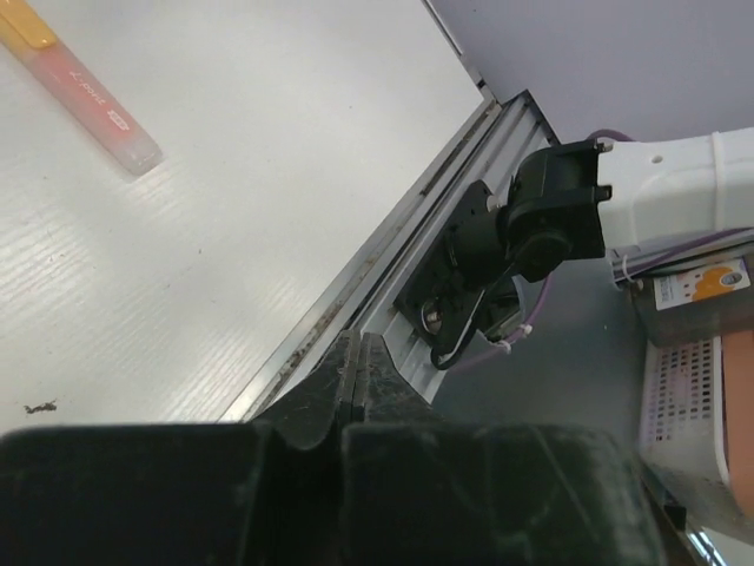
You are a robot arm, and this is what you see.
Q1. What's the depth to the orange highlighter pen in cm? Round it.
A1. 23 centimetres.

